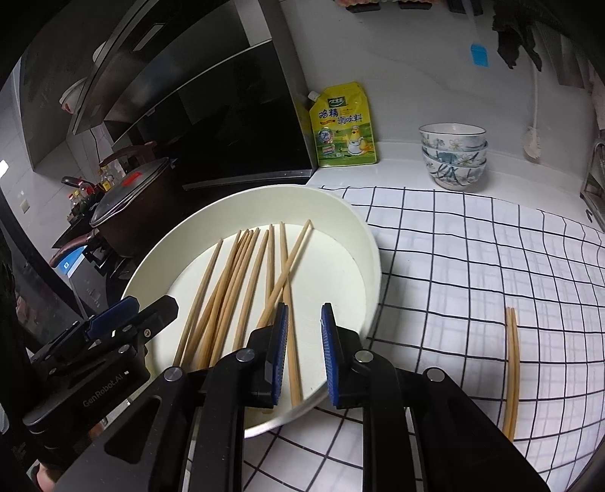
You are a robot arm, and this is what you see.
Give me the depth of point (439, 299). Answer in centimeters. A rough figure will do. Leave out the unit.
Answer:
21
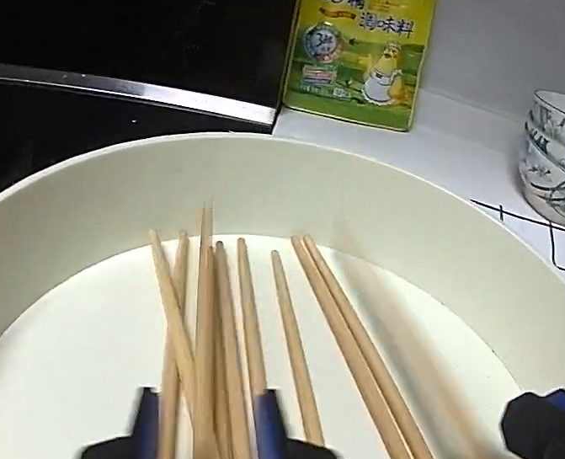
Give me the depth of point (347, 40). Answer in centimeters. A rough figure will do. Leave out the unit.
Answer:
46
